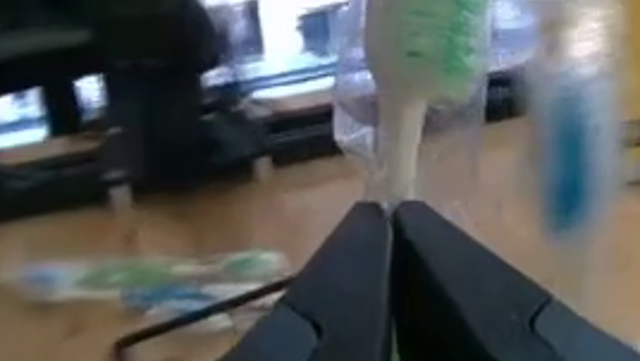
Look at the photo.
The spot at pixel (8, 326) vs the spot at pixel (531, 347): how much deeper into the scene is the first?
approx. 37.4 centimetres
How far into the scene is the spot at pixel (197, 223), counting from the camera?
approx. 53.3 centimetres
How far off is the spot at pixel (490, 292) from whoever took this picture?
approx. 7.7 centimetres
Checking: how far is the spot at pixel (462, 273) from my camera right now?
approx. 8.1 centimetres
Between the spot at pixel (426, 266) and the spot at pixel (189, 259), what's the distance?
approx. 41.2 centimetres
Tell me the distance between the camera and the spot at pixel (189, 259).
approx. 48.5 centimetres
